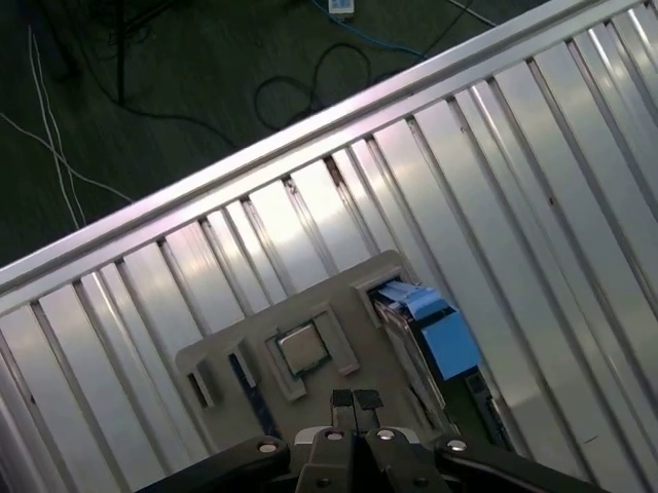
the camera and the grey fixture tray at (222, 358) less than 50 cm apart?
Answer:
Yes.
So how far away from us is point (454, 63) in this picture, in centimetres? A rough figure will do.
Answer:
35 cm.
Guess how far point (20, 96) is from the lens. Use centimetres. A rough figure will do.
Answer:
119 cm.
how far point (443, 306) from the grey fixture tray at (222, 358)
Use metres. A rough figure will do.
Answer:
0.21 m.
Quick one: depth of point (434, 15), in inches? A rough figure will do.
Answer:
48 in.
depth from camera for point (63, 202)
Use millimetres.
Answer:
1188 mm.
